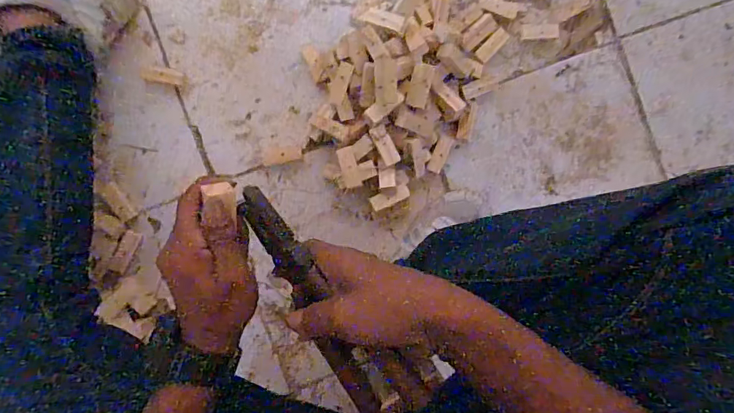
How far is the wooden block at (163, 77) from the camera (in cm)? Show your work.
Endpoints: (141, 71), (184, 80)
Actual size: about 5.8 cm
Size in the image = sqrt((184 - 141)^2 + (80 - 71)^2) = 44 px
Focal length: about 450 px
Distance from the camera = focal length * actual size / size in the image = 450 * 5.8 / 44 = 59.3 cm
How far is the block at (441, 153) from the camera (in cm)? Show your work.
Endpoints: (449, 135), (431, 172)
Actual size: about 5.6 cm
Size in the image = sqrt((449 - 431)^2 + (172 - 135)^2) = 41 px
Distance from the camera = focal length * actual size / size in the image = 450 * 5.6 / 41 = 61.5 cm
